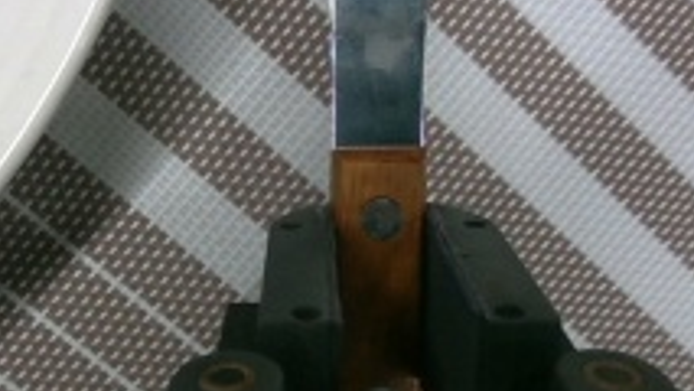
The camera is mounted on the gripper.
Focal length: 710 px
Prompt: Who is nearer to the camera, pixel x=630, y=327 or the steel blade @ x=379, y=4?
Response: steel blade @ x=379, y=4

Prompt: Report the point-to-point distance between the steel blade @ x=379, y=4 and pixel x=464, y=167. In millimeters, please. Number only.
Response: 47

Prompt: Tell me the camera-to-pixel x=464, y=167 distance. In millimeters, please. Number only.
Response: 129

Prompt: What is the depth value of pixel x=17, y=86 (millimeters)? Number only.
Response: 86

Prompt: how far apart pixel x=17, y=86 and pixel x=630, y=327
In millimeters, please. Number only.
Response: 115

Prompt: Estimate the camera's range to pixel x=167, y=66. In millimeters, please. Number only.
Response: 120

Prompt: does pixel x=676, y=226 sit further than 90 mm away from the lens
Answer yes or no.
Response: yes

